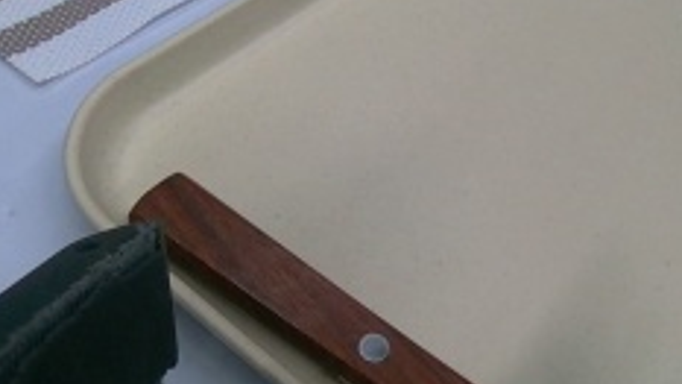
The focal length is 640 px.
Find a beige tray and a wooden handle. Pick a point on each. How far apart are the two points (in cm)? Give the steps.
Beige tray: pixel (654, 63), depth: about 20.7 cm
Wooden handle: pixel (220, 247), depth: about 13.5 cm
Gap in the image plane: about 13.1 cm
Depth gap = 20.7 - 13.5 = 7.2 cm
Distance = sqrt(gap in the image plane^2 + depth gap^2) = sqrt(13.1^2 + 7.2^2) = 14.9 cm
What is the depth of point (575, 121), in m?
0.187
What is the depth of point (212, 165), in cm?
15.9
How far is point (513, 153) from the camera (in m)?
0.176
